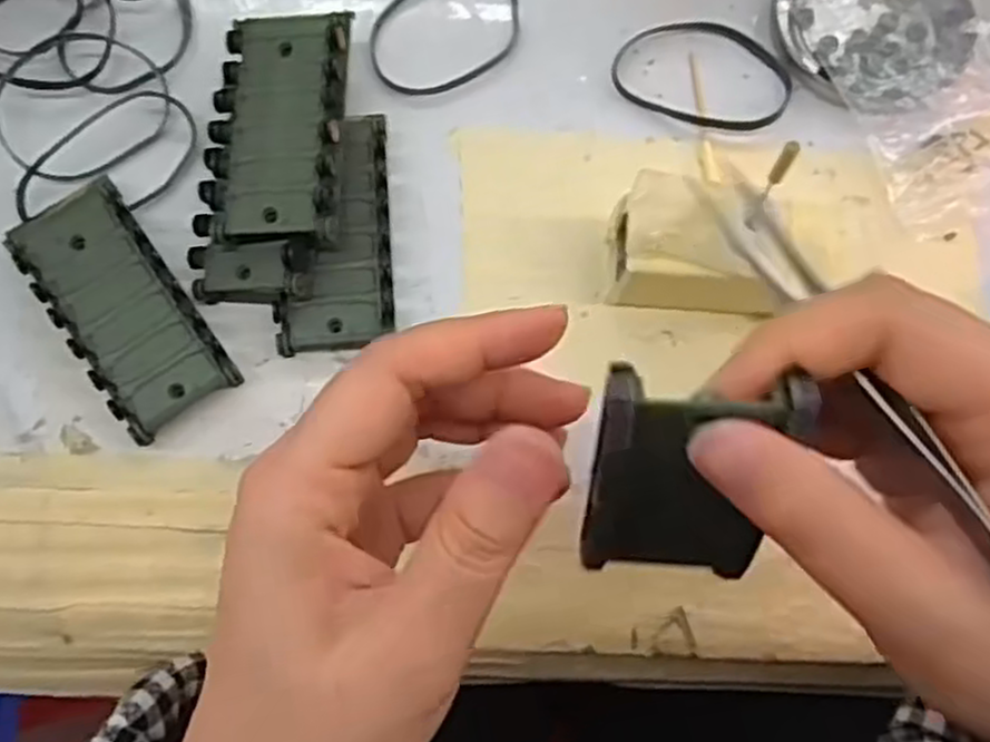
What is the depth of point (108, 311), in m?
0.298
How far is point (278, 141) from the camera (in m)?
0.302
